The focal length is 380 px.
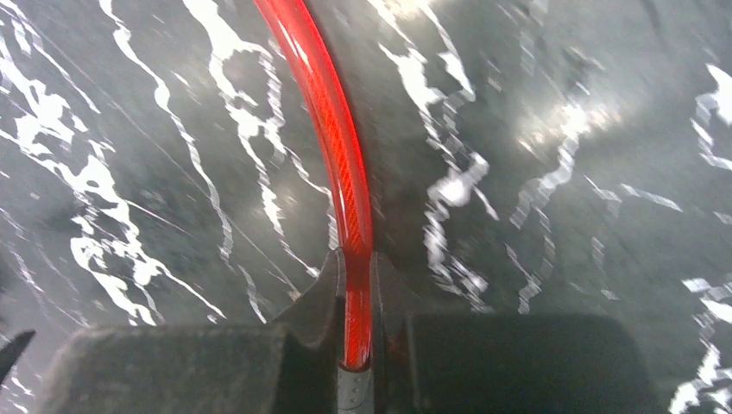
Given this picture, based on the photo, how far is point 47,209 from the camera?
0.625ft

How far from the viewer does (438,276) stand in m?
0.148

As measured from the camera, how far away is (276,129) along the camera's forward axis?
0.454 feet

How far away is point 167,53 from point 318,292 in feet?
0.351

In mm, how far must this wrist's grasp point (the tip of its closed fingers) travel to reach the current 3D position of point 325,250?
17

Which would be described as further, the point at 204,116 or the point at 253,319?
the point at 253,319

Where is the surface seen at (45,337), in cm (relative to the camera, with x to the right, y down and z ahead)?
(-21.6, 8.5, 24.9)

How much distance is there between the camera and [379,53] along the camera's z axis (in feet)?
0.387

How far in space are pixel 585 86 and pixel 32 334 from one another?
0.291 m

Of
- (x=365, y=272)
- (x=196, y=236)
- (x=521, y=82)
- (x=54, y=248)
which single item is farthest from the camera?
(x=54, y=248)

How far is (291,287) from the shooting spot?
171mm

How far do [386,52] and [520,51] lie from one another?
40 mm

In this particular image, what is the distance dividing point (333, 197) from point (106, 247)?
137 millimetres

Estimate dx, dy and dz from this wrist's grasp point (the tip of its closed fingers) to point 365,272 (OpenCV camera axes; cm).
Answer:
(0.1, 0.4, -0.7)

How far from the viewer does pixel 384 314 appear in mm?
82

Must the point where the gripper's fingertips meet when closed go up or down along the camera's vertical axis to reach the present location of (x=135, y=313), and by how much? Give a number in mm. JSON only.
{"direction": "down", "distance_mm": 39}

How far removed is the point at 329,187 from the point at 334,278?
4.4cm

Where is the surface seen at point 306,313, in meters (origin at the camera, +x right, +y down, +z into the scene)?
(-0.014, 0.023, 0.084)

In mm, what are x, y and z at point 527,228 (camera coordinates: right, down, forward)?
(56, 6, 130)

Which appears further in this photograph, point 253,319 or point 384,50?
point 253,319

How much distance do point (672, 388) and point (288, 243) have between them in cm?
16.2

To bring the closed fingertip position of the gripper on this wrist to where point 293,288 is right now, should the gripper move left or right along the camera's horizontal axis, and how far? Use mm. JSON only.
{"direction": "left", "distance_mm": 32}

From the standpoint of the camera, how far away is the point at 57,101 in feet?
0.521

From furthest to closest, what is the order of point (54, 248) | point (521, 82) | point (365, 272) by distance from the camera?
point (54, 248), point (365, 272), point (521, 82)

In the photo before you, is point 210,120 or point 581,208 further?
point 210,120

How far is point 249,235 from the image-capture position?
0.164 metres

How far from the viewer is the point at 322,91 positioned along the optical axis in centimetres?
12.2
